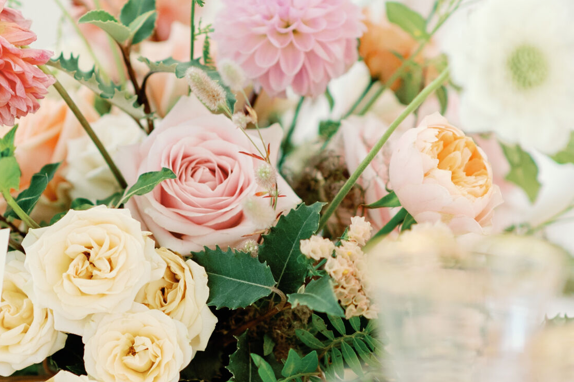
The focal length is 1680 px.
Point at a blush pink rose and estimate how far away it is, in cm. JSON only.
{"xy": [199, 179], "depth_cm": 74.6}
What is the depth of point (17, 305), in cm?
74.4
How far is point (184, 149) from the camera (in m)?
0.751
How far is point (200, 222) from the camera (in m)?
0.751
